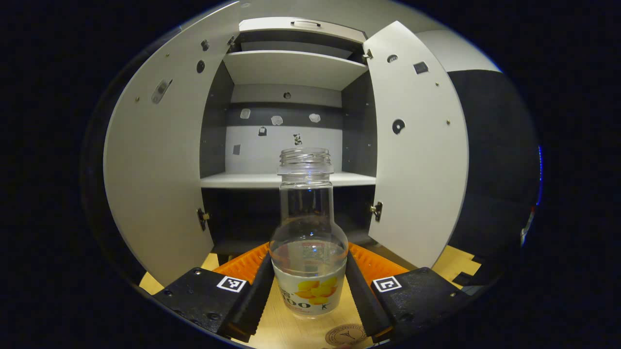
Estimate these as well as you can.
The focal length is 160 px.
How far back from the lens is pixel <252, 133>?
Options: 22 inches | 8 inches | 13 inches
22 inches
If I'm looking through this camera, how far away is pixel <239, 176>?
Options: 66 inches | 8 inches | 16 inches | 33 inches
16 inches
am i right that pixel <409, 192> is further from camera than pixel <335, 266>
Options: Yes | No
Yes
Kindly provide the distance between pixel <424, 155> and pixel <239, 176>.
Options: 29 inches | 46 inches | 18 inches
18 inches
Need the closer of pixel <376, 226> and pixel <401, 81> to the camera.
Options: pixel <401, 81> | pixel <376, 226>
pixel <401, 81>
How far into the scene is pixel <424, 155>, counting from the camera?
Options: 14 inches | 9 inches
9 inches
